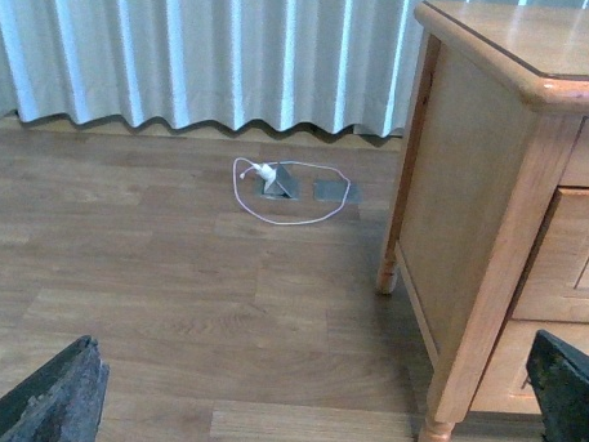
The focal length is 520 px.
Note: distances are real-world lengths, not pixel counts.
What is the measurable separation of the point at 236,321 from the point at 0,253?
20.99 inches

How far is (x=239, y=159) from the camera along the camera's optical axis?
4.997 feet

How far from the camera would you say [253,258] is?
108.2 centimetres

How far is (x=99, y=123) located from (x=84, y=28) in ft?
1.003

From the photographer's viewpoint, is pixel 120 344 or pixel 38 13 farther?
pixel 38 13

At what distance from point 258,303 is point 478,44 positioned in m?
0.597

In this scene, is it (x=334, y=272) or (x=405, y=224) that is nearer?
(x=405, y=224)

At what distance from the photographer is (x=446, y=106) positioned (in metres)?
0.677

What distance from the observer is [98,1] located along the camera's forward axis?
145.3cm

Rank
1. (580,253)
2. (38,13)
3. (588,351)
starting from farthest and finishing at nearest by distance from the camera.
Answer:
(38,13)
(588,351)
(580,253)

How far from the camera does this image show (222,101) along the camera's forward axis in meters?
1.613

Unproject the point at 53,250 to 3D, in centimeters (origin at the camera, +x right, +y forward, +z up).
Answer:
(-50.9, 105.0, -6.2)

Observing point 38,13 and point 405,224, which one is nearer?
point 405,224

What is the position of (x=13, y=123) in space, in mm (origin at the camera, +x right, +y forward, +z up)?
(-921, 1642, 322)

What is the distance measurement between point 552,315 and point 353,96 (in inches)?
47.46

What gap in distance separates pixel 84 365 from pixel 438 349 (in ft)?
2.069

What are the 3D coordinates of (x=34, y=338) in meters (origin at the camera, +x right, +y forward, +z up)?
(-0.441, 0.830, -0.198)

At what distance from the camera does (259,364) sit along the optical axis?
0.823 meters

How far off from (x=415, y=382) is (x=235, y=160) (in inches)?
35.37

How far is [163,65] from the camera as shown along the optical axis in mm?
1537

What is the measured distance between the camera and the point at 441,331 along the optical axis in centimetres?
65.2

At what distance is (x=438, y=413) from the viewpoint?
627 millimetres

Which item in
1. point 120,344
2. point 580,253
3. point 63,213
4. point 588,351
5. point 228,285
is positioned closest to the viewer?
point 580,253
